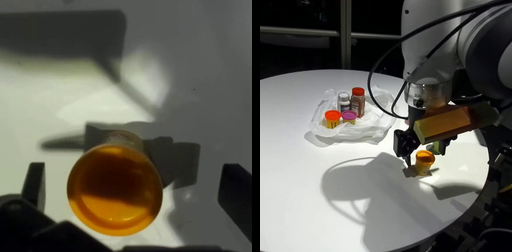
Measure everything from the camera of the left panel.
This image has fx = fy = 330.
(1) How far from the camera would you say the upright orange cup @ (114,190) is, in cm?
Solution: 17.8 centimetres.
(2) How far from the camera would you say the spot at pixel (70,243) is, in cm?
Solution: 8.8 centimetres.
(3) How far from the camera would you say the spot at pixel (49,183) is, in cm?
Solution: 23.6 centimetres.
(4) How far from the camera would you say the spot at pixel (81,240) is, in cm?
Solution: 8.9 centimetres.
(5) How far from the camera would you say the spot at pixel (145,115) is, in cm?
Solution: 21.7 centimetres.
